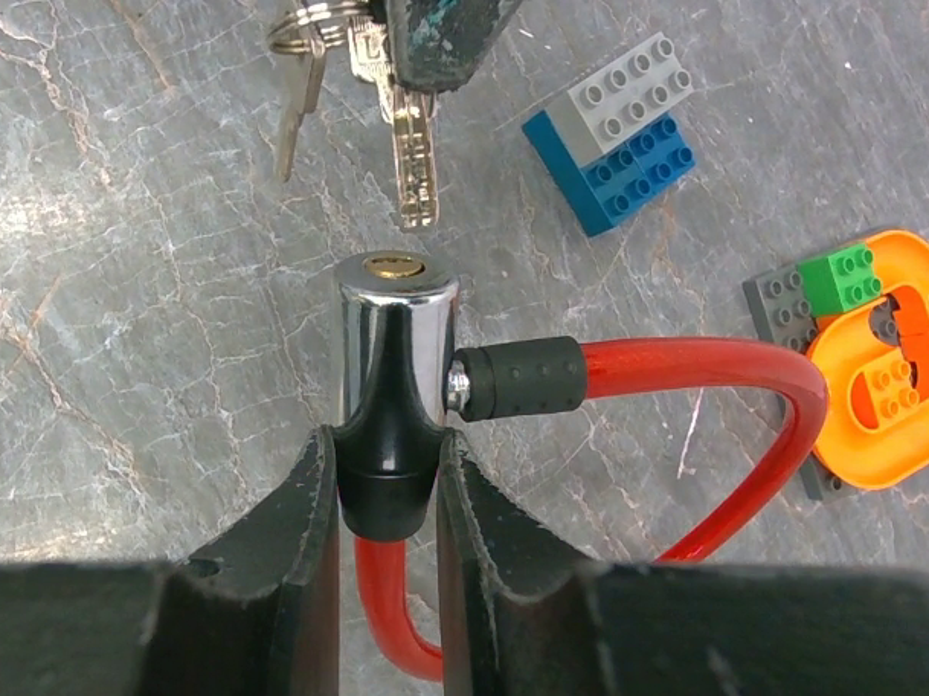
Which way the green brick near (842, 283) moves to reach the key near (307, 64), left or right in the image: left.
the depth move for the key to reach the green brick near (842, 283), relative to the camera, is farther
